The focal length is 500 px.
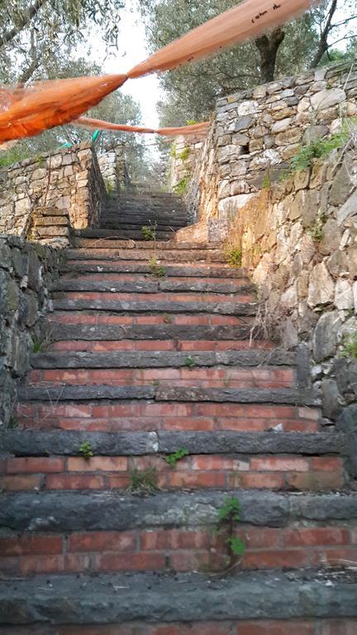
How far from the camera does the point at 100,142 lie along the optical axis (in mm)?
14008

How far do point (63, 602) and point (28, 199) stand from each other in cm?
707

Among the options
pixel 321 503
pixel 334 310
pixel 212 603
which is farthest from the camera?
pixel 334 310

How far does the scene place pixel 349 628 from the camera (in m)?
1.83

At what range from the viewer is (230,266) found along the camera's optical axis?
4.78 metres

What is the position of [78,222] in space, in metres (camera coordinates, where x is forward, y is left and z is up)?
(7.28, 1.44, 1.36)

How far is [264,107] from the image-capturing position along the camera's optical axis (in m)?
6.63

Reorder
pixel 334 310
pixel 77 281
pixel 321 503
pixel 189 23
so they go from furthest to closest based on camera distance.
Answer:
pixel 189 23, pixel 77 281, pixel 334 310, pixel 321 503

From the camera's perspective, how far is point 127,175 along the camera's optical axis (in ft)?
42.6

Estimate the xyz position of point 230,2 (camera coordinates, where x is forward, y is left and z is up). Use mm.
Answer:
(9328, -970, 5813)

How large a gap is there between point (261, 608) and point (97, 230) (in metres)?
5.31

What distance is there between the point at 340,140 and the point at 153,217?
5.46 metres

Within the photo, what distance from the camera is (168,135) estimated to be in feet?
27.0

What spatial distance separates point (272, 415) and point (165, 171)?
566 inches

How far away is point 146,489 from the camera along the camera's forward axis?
2275 mm

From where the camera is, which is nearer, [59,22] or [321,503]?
[321,503]

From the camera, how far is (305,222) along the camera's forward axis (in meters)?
3.15

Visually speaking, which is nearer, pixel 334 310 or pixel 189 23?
pixel 334 310

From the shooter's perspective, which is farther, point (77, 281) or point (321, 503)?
point (77, 281)

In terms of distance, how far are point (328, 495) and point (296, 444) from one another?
31cm

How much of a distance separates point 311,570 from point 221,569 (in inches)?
14.3

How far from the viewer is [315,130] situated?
3.47m

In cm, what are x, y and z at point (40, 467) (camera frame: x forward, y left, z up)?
(235, 64, -70)
